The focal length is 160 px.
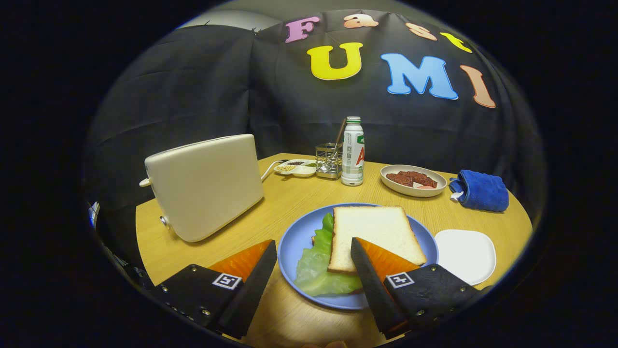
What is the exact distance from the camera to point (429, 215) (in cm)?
24.4

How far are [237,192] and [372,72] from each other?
804mm

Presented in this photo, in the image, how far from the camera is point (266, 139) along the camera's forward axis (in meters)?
0.977

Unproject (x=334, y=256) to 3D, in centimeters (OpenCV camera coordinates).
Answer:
(2.0, 8.9, 14.2)

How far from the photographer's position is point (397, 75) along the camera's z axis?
0.501m

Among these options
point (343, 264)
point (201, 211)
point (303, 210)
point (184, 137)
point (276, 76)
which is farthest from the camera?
point (276, 76)

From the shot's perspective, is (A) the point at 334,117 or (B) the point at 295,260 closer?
(B) the point at 295,260

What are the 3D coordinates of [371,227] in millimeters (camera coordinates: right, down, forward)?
(69, 65, 174)

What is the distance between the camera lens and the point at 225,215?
0.238 meters

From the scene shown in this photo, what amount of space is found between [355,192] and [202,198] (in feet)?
1.070

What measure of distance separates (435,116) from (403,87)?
0.210 metres

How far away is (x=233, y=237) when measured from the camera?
0.220m

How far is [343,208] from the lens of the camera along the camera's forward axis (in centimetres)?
21.1

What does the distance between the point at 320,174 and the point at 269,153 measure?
0.647 metres

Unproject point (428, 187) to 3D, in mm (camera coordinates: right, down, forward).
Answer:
(305, 21, 343)

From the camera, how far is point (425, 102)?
0.491 meters

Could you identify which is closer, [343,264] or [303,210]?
[343,264]

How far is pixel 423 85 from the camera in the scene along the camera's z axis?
456mm

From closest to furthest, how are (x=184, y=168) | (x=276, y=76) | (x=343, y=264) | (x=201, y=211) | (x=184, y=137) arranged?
(x=343, y=264), (x=184, y=168), (x=201, y=211), (x=184, y=137), (x=276, y=76)

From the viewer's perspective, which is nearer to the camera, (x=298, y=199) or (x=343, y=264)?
(x=343, y=264)

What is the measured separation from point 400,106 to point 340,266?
737mm

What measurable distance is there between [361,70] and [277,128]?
0.621 m

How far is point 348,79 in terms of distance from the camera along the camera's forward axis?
24.44 inches
